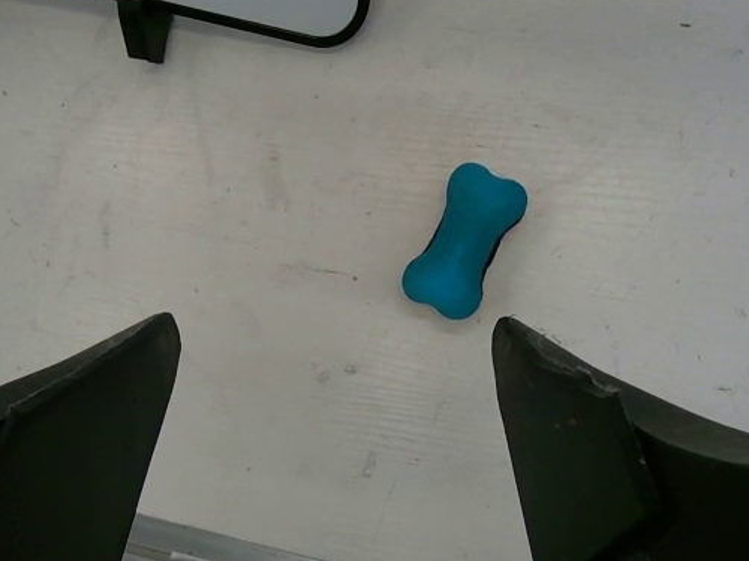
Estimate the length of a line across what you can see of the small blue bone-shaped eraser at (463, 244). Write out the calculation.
True size ≈ 6.9 cm
Edges: (433, 307), (497, 175)
Size in the image = √((497 - 433)² + (307 - 175)²) = 147 px
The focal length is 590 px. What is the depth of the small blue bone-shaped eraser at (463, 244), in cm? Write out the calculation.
Distance from the camera = focal length × true size / size in the image = 590 × 6.9 / 147 = 27.7 cm
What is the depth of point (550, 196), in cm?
29.2
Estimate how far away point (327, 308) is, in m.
0.315
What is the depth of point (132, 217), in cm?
33.5
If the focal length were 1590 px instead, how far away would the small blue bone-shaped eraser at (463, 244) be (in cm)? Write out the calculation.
Distance from the camera = focal length × true size / size in the image = 1590 × 6.9 / 147 = 74.6 cm
